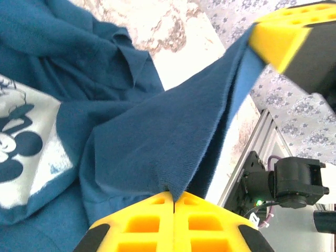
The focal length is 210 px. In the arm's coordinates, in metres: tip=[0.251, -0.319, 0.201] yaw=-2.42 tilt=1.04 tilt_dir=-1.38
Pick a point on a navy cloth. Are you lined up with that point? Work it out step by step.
Navy cloth: pixel (174, 194)
Where the gripper would land if it went straight down: (70, 207)
Gap right in the image ≈ -0.008 m, after correcting for the viewing angle (in raw pixels, the point is right of the landing spot)
Gap up in the image ≈ 0.003 m
Image right, in the arm's axes = (cos(yaw), sin(yaw)) = (cos(-2.42), sin(-2.42)) = (-0.751, -0.661)
Image up, in the arm's axes = (-sin(yaw), cos(yaw)) = (0.661, -0.751)
Move = gap right * image right + gap up * image up = -0.008 * (-0.751, -0.661) + 0.003 * (0.661, -0.751) = (0.008, 0.003) m
New position = tip + move = (0.251, -0.319) + (0.008, 0.003) = (0.259, -0.316) m
Length of the move = sqrt(0.008^2 + 0.003^2) = 0.009 m
Lined up (within 0.02 m)? 0.009 < 0.02, so yes
